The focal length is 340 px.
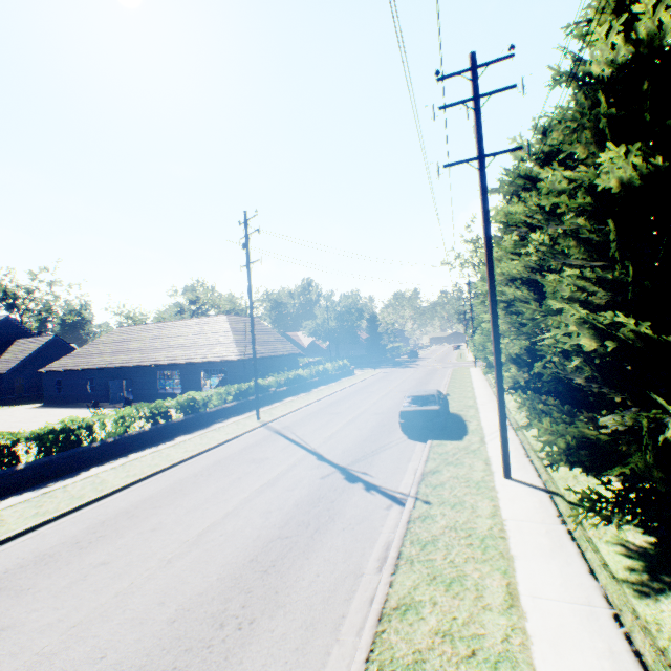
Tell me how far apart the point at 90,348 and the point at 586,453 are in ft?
143

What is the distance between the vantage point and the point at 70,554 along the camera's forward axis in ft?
23.6

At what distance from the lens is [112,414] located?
50.6 feet

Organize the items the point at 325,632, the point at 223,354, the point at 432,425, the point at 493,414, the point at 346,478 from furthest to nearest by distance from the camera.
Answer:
the point at 223,354 → the point at 493,414 → the point at 432,425 → the point at 346,478 → the point at 325,632

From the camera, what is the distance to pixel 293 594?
5562 mm

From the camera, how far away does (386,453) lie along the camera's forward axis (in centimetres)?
1224

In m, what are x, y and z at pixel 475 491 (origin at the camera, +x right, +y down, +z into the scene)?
(3.57, 3.97, 8.56)

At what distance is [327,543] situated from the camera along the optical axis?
6934mm

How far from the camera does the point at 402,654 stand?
4.25m

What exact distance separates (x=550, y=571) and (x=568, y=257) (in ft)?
19.0

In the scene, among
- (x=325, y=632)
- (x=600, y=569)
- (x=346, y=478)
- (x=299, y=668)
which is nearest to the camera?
(x=299, y=668)

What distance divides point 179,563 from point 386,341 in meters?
61.7

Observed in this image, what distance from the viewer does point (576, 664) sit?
13.1ft

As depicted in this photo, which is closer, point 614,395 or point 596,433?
point 596,433

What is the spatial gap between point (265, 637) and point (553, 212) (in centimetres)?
1317

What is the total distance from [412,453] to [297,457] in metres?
4.21

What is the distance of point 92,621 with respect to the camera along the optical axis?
17.3 feet

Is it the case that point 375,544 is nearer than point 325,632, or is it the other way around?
point 325,632

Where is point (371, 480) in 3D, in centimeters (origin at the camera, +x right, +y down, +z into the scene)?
(107, 429, 992)

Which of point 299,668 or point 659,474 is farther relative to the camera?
point 659,474

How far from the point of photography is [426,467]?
1039 cm

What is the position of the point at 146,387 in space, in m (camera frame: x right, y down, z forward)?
(-17.24, 4.73, 30.56)

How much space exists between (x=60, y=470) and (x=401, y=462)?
1211 centimetres
